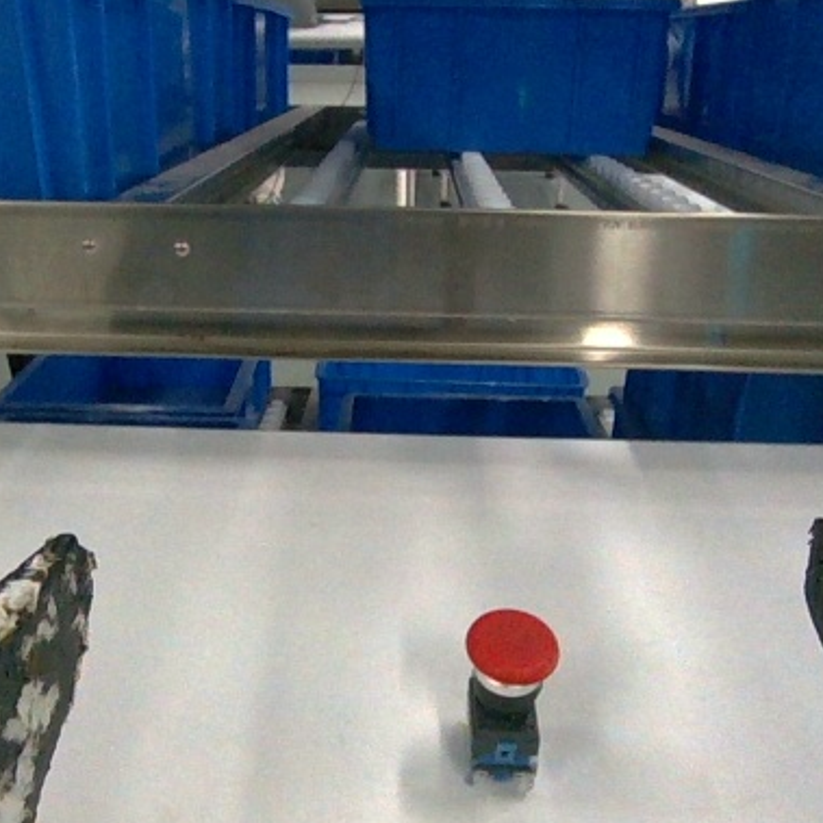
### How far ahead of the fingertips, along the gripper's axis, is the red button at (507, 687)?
16.2 centimetres

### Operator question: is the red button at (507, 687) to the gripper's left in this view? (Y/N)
N

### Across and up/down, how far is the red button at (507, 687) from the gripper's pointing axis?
right by 4.3 centimetres / down by 22.3 centimetres

